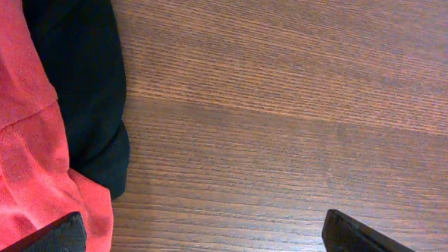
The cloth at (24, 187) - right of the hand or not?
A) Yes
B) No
B
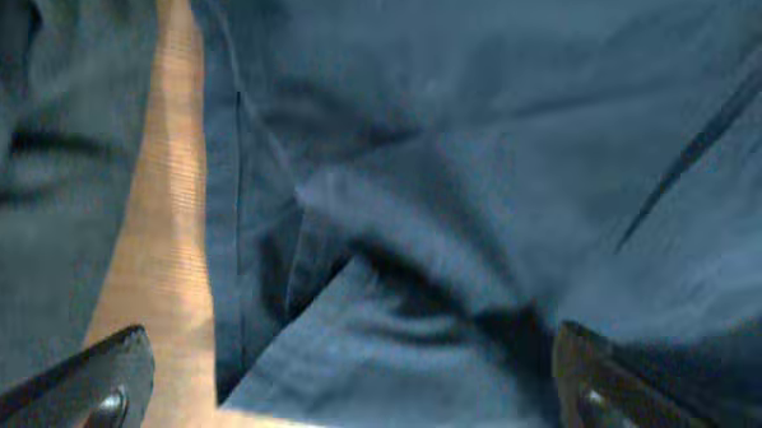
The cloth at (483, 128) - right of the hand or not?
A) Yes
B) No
A
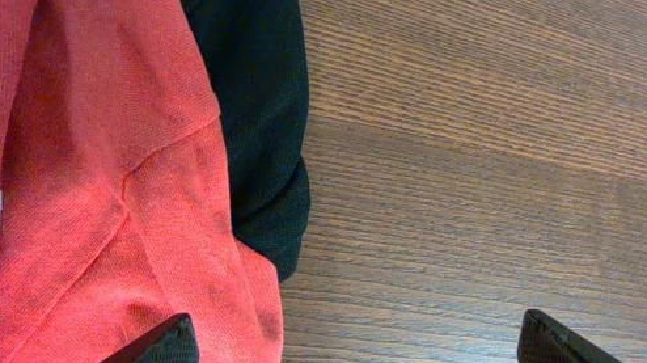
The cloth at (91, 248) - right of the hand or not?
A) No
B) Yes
A
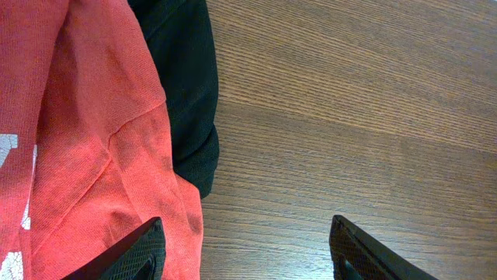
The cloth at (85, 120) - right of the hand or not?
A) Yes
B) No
B
